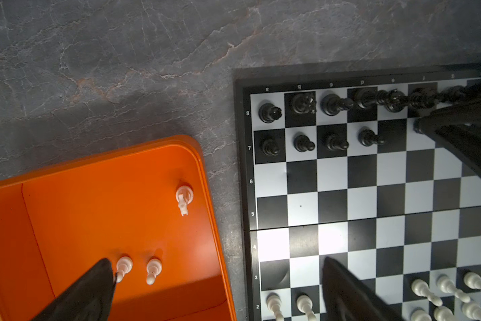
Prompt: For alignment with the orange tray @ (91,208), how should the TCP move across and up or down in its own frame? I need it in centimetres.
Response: Go 12.8 cm left and 7.5 cm down.

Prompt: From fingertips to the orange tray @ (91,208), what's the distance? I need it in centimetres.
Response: About 19.0 cm from the orange tray.

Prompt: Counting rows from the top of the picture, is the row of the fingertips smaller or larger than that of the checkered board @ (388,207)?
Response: The row number is larger for the fingertips.

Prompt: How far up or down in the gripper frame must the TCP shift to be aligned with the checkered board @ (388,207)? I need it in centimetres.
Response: Move 7.8 cm down.

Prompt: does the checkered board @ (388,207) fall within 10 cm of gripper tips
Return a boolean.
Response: False

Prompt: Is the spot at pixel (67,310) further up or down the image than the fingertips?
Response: In the image, the spot at pixel (67,310) appears further down.

